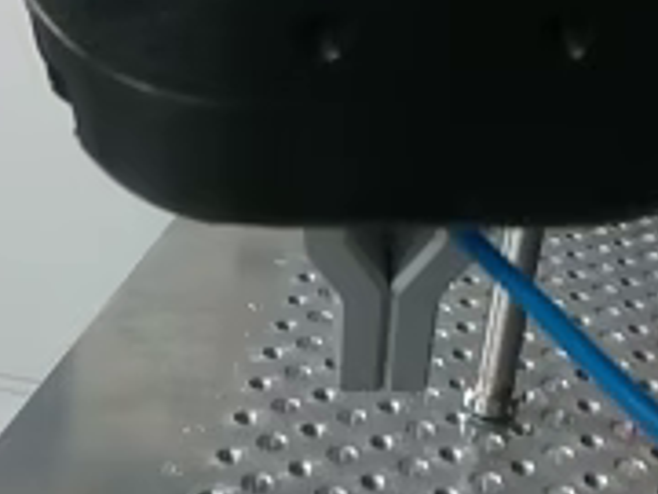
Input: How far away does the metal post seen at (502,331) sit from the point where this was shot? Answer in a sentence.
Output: Judging by eye, the metal post seen at (502,331) is 32.3cm from the camera.
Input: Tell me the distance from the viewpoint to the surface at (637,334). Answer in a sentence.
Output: The camera is separated from the surface at (637,334) by 39.2cm.
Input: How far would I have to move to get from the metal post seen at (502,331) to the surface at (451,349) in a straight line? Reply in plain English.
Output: Straight-line distance, the metal post seen at (502,331) to the surface at (451,349): 4.9cm.
